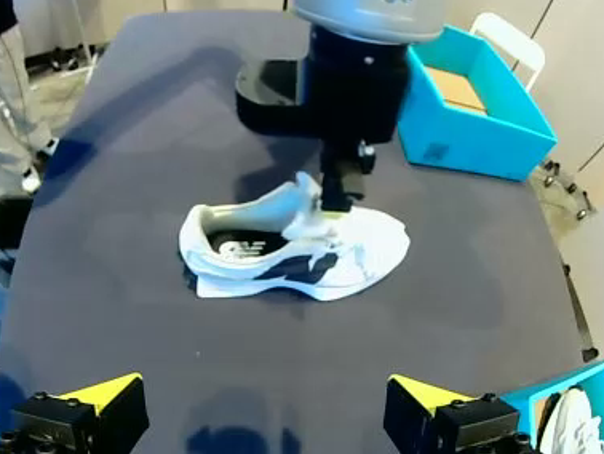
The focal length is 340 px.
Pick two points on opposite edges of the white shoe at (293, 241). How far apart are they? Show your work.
Actual size ≈ 12.7 cm
Endpoints: (292, 287), (295, 180)
Size in the image = √((295 - 292)² + (287 - 180)²) = 107 px
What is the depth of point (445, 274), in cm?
45.7
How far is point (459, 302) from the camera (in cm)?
43.9
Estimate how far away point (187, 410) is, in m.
0.36
